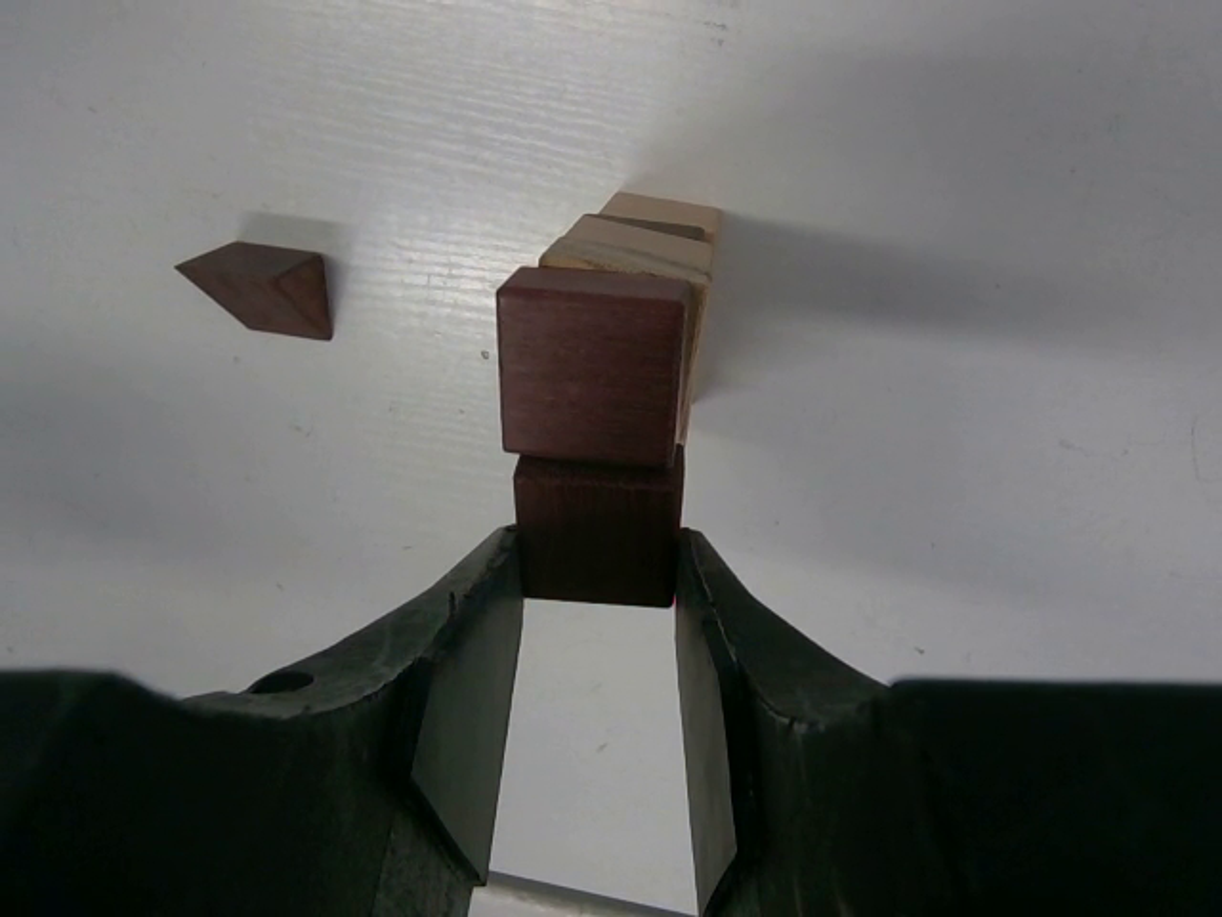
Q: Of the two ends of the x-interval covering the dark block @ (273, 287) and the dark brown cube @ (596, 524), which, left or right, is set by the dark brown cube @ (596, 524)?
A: right
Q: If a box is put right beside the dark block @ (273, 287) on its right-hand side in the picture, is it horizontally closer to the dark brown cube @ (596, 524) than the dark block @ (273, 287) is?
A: yes
